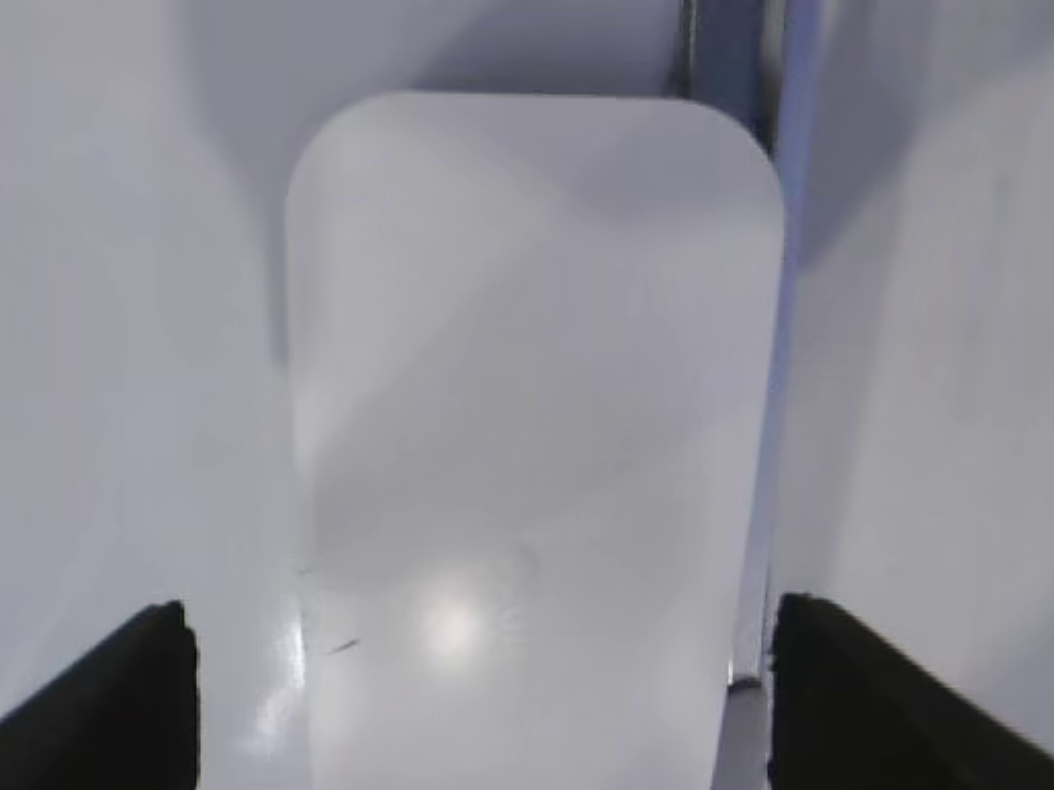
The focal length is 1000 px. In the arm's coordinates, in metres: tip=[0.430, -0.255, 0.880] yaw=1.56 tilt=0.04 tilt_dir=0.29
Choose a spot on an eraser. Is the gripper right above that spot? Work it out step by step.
Eraser: at (527, 492)
Spot straight below the gripper: (475, 580)
Offset right in the picture ≈ 0.007 m
Offset up in the picture ≈ 0.012 m
Picture right, in the arm's axes = (cos(yaw), sin(yaw)) = (cos(1.56), sin(1.56)) = (0.011, 1.000)
Picture up, in the arm's axes = (-sin(yaw), cos(yaw)) = (-1.000, 0.011)
Move = offset right · picture right + offset up · picture up = 0.007 · (0.011, 1.000) + 0.012 · (-1.000, 0.011) = (-0.012, 0.007) m
Target = tip + move = (0.430, -0.255) + (-0.012, 0.007) = (0.418, -0.248) m
Length of the move = √((-0.012)² + 0.007²) = 0.014 m
Lined up (within 0.02 m)? 0.014 < 0.02, so yes
